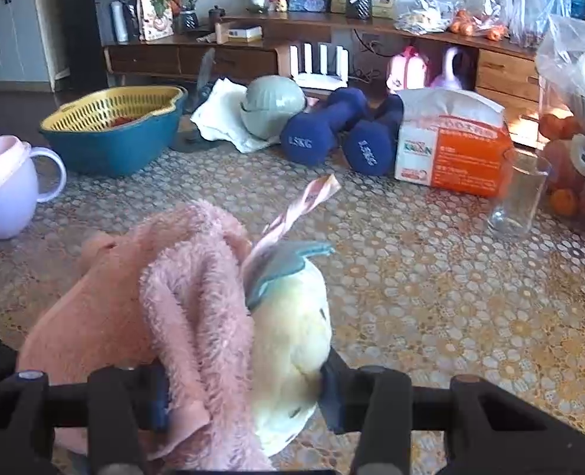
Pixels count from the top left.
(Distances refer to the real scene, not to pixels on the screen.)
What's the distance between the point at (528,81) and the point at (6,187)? 1565 millimetres
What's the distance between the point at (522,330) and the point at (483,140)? 217 millimetres
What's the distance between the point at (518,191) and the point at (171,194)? 367 millimetres
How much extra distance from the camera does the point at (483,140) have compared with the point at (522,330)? 127 millimetres
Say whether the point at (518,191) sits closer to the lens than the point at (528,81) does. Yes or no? yes
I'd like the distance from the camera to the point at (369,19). 1698 millimetres
